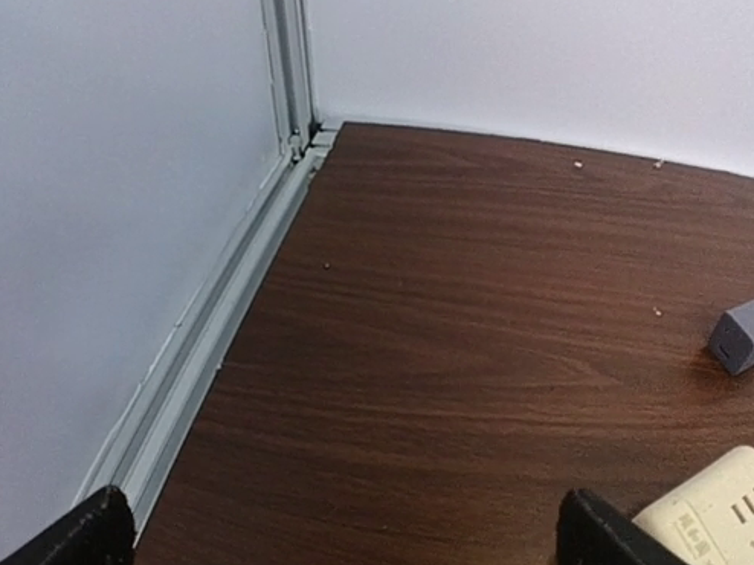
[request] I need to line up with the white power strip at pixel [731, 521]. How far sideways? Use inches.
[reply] right 4.9 in
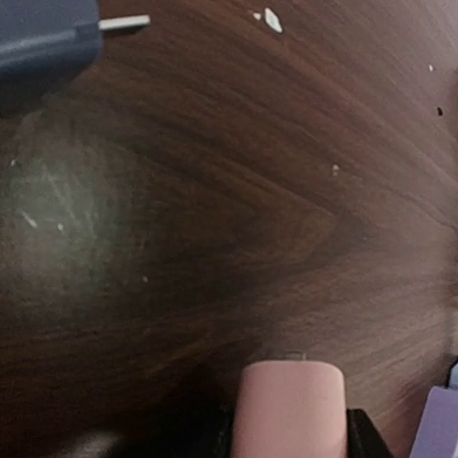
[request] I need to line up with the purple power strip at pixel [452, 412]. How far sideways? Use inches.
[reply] right 4.3 in
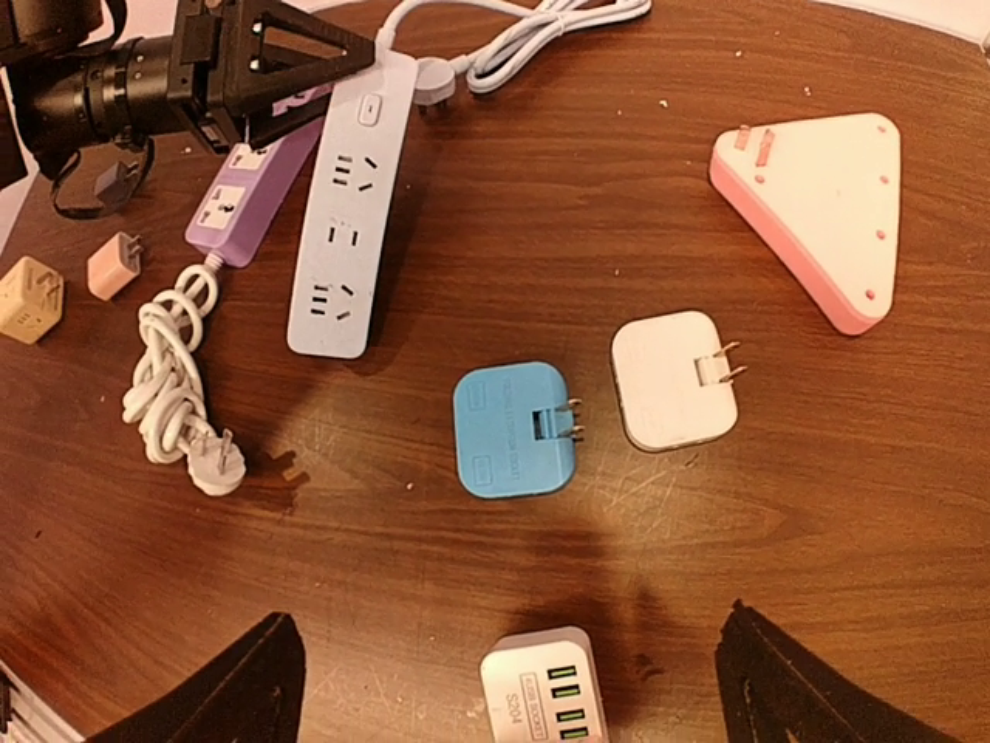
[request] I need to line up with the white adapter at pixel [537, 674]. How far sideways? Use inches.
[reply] right 0.5 in
